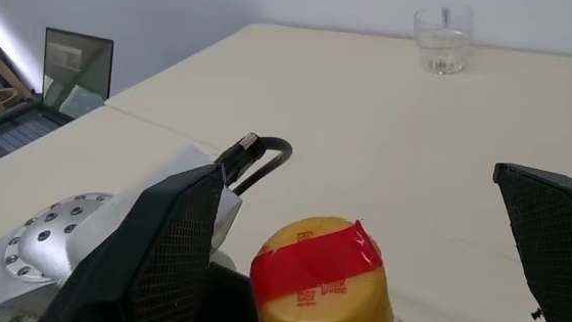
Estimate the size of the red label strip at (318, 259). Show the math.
True span ~ 2.9 cm
Edge pixels: (251, 281), (372, 243)
Span in the image = sqrt((372 - 251)**2 + (281 - 243)**2) = 127 px
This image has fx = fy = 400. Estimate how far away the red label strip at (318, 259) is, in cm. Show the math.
Depth = focal length * true span / span in the image = 400 * 2.9 / 127 = 9.1 cm
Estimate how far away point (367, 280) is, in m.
0.087
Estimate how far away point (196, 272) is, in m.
0.081
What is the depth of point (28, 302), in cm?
17.2
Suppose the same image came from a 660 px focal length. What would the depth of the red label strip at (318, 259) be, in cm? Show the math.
Depth = focal length * true span / span in the image = 660 * 2.9 / 127 = 15.1 cm
